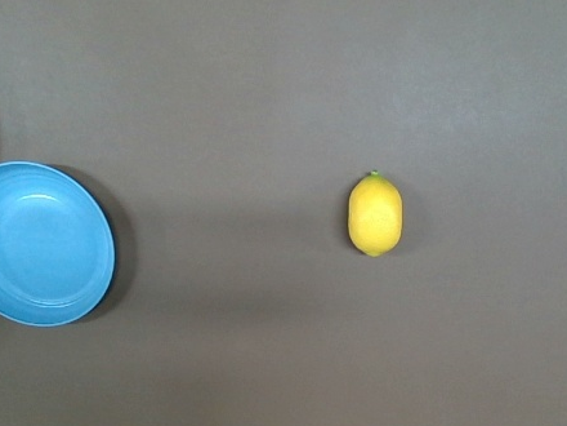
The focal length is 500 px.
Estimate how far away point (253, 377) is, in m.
0.64
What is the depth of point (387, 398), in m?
0.64
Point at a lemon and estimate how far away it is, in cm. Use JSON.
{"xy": [375, 207], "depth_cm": 51.9}
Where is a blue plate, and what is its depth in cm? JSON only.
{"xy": [30, 234], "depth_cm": 59.6}
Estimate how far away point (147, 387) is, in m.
0.65
